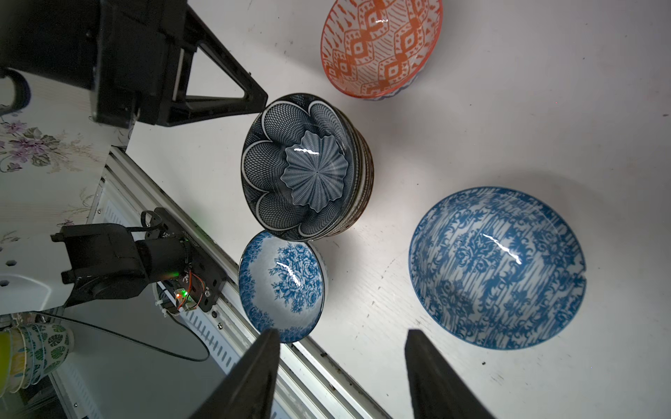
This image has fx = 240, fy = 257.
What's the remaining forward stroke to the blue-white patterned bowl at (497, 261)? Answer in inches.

About 4.5in

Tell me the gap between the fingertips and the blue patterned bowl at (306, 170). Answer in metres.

About 0.172m

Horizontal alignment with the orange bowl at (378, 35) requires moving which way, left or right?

Right

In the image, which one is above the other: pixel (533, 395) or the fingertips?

The fingertips

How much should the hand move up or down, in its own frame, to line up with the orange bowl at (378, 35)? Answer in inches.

5.2in up

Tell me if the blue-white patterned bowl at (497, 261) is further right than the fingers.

Yes

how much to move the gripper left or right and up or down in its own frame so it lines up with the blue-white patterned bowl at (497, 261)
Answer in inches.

5.9in to the right, 2.0in down

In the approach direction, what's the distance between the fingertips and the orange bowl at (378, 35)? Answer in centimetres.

About 25.6cm

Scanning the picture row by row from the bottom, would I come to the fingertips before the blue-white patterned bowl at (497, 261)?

Yes

